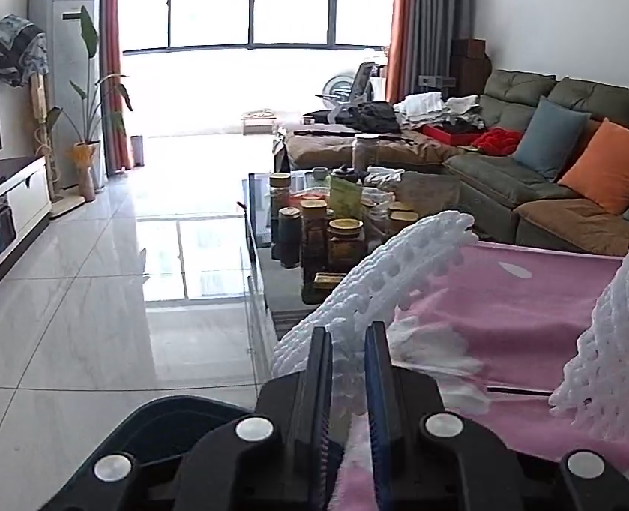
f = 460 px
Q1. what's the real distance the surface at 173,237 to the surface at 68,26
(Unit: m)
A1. 1.66 m

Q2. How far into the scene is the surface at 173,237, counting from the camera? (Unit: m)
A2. 2.29 m

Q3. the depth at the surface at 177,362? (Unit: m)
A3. 1.38 m

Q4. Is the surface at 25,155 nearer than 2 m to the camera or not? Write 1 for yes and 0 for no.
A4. 0

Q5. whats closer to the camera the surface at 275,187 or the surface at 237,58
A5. The surface at 275,187

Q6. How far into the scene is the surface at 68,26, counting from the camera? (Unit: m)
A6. 2.45 m

